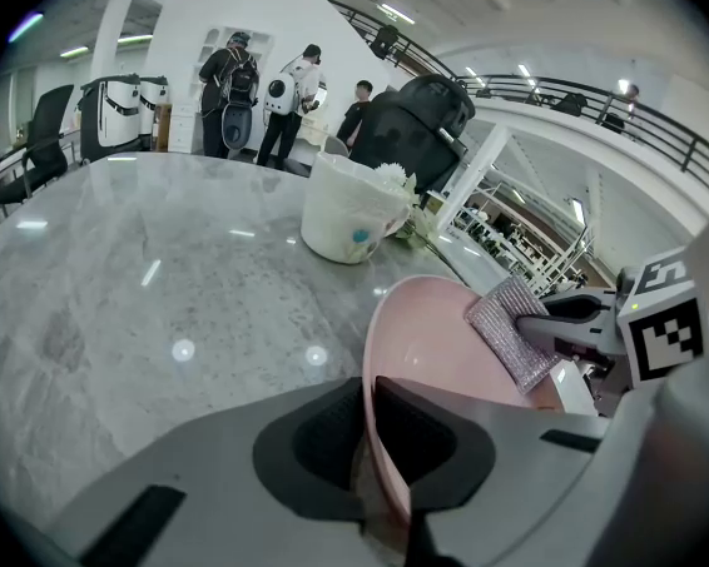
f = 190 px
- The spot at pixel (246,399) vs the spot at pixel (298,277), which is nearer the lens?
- The spot at pixel (246,399).
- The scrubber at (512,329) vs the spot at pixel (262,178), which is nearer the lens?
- The scrubber at (512,329).
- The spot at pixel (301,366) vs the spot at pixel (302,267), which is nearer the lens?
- The spot at pixel (301,366).
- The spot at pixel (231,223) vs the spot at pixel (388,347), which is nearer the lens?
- The spot at pixel (388,347).
